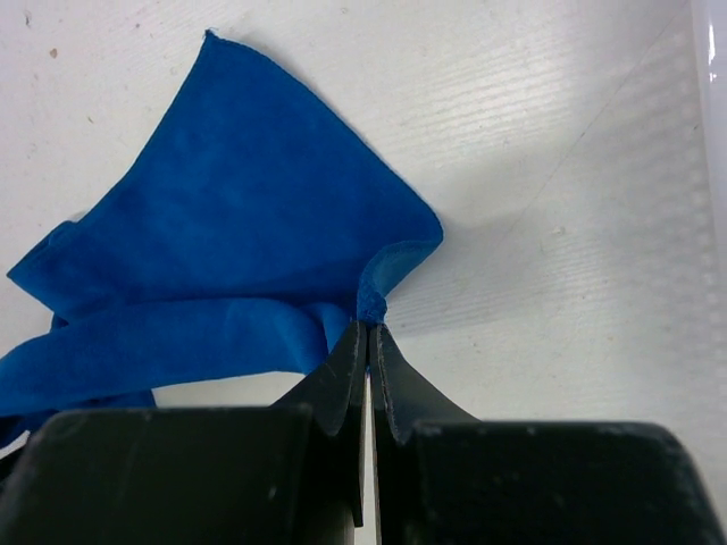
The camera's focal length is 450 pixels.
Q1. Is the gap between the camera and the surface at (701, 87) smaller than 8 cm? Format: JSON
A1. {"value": false}

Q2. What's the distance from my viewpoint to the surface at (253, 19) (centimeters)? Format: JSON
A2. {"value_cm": 25.1}

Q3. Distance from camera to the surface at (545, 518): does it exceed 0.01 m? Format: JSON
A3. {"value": true}

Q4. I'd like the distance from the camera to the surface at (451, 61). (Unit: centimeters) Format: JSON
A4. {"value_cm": 22.8}

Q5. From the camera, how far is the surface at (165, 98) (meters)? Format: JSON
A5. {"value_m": 0.280}

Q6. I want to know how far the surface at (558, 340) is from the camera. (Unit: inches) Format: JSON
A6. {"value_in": 10.0}

